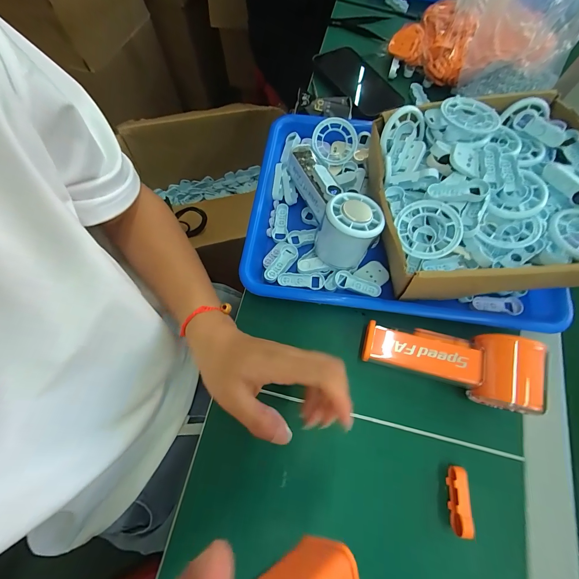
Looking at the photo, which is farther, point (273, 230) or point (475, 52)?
point (475, 52)

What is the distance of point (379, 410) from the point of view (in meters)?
0.278

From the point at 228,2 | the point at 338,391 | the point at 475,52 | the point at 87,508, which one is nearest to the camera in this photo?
the point at 338,391

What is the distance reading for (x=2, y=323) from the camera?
16.5 cm

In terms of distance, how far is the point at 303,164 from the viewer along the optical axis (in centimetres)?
32.6

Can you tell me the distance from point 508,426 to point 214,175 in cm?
83.1

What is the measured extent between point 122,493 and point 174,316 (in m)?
0.197

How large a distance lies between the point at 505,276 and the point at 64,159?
340 millimetres

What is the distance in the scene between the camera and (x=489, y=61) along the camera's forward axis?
35.9 centimetres

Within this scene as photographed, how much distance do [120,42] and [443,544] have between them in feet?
5.141

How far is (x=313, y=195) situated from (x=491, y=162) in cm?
16.8

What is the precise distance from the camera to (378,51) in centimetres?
43.6

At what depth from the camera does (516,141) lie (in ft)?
0.930

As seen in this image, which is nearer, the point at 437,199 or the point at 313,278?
the point at 437,199

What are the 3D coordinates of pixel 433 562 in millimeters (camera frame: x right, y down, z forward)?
(121, 231, 243)

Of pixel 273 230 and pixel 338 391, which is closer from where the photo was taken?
pixel 338 391

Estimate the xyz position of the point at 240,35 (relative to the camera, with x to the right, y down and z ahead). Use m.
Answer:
(-0.172, -0.898, 1.018)

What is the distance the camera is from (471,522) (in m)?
0.238

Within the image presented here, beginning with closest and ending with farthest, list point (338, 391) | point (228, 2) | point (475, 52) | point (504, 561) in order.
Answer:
1. point (338, 391)
2. point (504, 561)
3. point (475, 52)
4. point (228, 2)

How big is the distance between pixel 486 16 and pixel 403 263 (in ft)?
1.101

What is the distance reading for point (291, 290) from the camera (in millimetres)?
299

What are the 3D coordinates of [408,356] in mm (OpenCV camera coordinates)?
(110, 62, 266)

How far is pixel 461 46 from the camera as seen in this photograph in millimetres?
373
